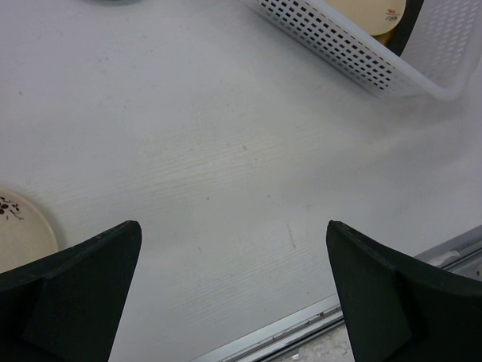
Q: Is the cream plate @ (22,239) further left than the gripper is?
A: yes
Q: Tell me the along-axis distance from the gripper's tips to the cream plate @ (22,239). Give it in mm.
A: 74 millimetres
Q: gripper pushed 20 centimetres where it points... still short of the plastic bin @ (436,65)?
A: yes
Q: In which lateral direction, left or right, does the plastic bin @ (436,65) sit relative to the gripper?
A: right
